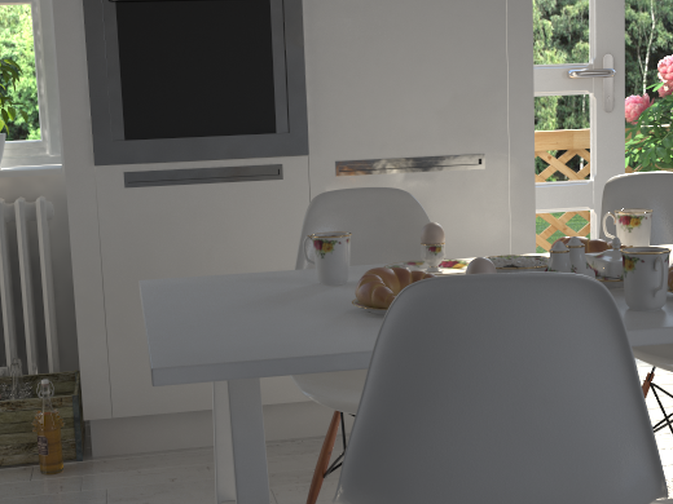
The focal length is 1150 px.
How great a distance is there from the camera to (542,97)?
525 inches

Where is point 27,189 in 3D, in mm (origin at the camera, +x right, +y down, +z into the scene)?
(-992, -201, 3681)

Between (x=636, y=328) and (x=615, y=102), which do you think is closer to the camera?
(x=636, y=328)

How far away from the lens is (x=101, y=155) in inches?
126

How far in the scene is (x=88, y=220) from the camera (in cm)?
323

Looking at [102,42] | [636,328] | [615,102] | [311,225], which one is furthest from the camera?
[615,102]

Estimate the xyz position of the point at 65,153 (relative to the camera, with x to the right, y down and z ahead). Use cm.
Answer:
(-75, -28, 319)

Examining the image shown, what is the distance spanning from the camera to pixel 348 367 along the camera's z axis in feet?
5.24

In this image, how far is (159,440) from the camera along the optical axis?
11.1 ft

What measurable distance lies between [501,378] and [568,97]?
12316 mm

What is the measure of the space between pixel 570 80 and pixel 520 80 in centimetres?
96

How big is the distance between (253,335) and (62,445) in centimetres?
176

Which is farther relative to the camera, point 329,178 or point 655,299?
point 329,178

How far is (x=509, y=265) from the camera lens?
1941mm

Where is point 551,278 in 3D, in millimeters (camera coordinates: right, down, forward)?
(254, 31, 1353)

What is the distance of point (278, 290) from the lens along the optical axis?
2144 mm

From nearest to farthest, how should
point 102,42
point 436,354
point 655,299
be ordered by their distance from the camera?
point 436,354 < point 655,299 < point 102,42

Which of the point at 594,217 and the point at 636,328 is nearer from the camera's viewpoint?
the point at 636,328

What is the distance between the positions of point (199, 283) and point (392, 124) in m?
1.26

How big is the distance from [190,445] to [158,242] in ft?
2.05

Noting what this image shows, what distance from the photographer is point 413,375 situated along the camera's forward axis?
1.45 meters

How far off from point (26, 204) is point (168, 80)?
27.7 inches

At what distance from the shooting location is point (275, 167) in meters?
3.31
